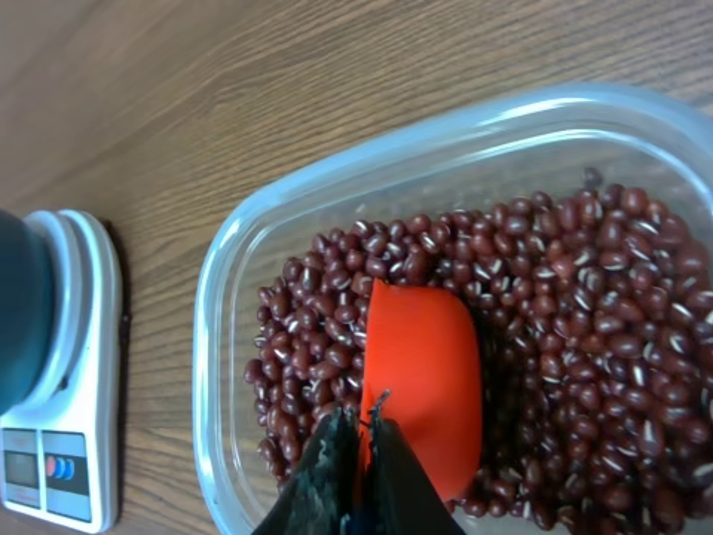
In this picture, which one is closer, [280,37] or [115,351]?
[280,37]

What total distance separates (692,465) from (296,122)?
0.735ft

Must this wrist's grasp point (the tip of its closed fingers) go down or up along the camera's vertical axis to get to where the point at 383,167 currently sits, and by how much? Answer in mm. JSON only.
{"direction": "up", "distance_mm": 61}

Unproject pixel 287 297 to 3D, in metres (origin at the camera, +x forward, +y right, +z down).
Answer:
(0.167, -0.024, 0.010)

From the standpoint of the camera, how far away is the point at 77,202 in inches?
16.30

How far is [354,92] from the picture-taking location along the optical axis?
23.6 cm

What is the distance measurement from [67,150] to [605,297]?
0.472 meters

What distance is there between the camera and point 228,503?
14.7cm

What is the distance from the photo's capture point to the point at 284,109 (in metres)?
0.266

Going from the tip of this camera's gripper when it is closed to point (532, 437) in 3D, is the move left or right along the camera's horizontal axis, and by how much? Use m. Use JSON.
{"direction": "right", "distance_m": 0.043}

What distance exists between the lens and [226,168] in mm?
292

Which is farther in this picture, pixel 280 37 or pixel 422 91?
pixel 280 37

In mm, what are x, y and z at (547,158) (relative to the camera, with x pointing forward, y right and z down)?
(114, 46, -26)

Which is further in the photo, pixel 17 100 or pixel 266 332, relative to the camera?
pixel 17 100

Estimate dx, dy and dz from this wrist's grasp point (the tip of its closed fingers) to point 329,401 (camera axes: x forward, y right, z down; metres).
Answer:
(0.055, -0.011, 0.007)

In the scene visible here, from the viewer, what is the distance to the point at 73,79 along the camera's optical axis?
0.458 meters

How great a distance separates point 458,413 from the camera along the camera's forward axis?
0.114 m

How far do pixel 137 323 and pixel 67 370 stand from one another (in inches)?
2.04

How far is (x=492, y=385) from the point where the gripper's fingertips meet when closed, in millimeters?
51

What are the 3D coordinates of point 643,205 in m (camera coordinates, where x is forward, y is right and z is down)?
(0.117, 0.071, -0.015)

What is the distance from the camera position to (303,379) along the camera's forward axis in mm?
158

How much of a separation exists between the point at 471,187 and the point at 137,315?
0.892ft

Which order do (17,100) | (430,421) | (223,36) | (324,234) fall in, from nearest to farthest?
1. (430,421)
2. (324,234)
3. (223,36)
4. (17,100)

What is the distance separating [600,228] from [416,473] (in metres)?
0.086

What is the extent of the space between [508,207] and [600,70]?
0.232 feet

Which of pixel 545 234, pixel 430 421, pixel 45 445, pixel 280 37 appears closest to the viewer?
pixel 430 421

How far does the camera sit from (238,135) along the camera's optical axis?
289 millimetres
